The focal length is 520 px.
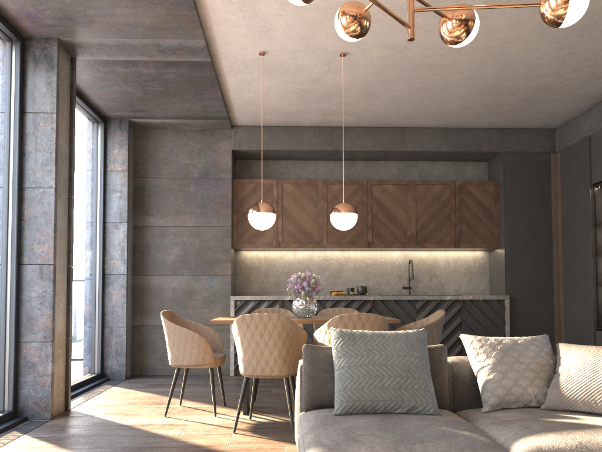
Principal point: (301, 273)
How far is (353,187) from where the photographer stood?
658 cm

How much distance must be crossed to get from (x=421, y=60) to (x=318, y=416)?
349 cm

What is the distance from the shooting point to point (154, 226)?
6341 millimetres

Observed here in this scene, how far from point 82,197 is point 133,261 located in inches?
44.5

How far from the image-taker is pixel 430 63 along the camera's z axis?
4.71 m

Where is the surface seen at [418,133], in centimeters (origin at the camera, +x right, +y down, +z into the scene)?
(147, -175, 650)

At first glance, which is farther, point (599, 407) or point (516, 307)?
point (516, 307)

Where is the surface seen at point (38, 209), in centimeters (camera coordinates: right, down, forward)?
(-206, -50, 406)

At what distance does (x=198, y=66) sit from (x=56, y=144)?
56.0 inches

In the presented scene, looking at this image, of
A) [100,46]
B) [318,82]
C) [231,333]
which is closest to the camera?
[100,46]

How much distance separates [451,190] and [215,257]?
10.1 feet

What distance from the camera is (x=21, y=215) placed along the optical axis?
4059 millimetres

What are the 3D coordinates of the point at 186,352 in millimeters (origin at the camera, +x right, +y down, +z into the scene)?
(-904, 625, 4105)

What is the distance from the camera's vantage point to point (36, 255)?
13.3ft

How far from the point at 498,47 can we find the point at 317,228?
2.92 m

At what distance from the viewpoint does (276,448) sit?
3.26 metres

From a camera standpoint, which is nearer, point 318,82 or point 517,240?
point 318,82

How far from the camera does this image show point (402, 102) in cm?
567

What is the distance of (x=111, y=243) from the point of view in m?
5.97

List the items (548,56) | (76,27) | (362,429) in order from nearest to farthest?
1. (362,429)
2. (76,27)
3. (548,56)

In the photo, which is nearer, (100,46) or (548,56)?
(100,46)

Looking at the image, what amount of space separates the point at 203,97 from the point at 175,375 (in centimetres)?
291

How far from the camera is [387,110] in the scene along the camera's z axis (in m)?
5.90
